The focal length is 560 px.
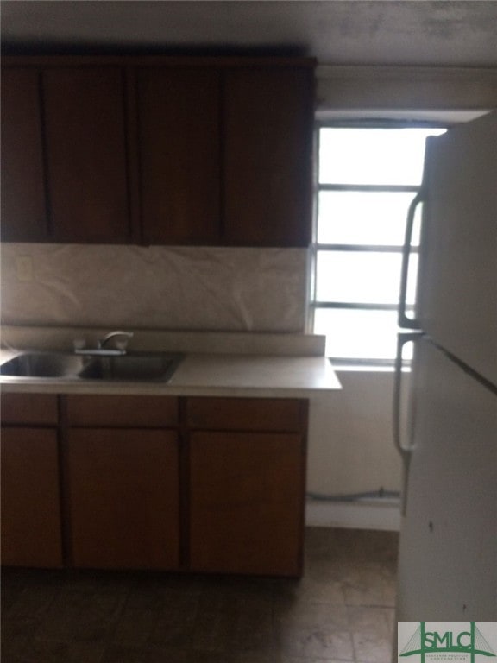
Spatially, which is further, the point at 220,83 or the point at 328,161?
the point at 328,161

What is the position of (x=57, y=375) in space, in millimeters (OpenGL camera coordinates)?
(-909, -207, -2670)

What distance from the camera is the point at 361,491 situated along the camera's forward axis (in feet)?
9.60

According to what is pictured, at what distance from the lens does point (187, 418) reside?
2.27 meters

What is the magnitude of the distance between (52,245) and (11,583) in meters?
1.54

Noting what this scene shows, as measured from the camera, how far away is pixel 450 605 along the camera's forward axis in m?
1.26

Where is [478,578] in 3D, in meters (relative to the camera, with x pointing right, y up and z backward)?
(0.46, -0.49, -1.12)

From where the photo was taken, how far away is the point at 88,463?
2311 mm

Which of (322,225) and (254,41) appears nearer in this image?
(254,41)

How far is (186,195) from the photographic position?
2.43 meters

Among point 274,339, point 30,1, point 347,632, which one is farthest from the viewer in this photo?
point 274,339

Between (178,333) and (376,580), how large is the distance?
1444 millimetres

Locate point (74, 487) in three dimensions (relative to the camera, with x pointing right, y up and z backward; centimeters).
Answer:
(-72, -65, -233)

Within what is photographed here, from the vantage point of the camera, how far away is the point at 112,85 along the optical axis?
234cm

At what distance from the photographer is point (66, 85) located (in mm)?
2359

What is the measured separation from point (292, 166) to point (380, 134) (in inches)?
25.2

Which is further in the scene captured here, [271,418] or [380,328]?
[380,328]

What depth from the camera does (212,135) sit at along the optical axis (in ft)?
7.77

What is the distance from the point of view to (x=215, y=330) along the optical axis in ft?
9.14

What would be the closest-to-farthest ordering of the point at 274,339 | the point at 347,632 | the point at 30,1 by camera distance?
1. the point at 30,1
2. the point at 347,632
3. the point at 274,339

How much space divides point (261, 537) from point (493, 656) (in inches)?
50.3

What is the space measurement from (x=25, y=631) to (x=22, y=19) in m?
2.28

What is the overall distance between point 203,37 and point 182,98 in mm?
253
